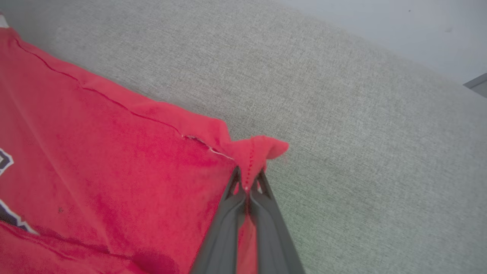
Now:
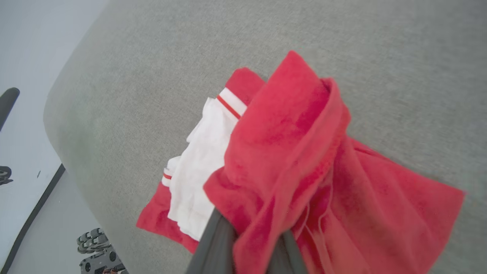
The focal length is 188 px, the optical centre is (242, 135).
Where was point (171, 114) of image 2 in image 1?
out of view
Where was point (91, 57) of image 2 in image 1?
out of view
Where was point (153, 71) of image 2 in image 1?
out of view
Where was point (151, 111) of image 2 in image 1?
out of view
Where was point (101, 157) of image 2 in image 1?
out of view
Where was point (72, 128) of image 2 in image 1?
out of view
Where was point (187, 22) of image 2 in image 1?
out of view
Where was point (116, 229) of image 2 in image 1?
out of view
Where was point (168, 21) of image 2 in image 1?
out of view
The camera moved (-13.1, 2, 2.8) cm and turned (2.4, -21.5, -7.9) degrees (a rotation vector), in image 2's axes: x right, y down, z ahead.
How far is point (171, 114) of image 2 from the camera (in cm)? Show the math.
Match in image 1: out of view, so can't triangulate
Depth by eye ≈ 23.2 cm
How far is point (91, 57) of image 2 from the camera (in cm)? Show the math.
Match in image 1: out of view, so can't triangulate
Depth by eye ≈ 34.3 cm
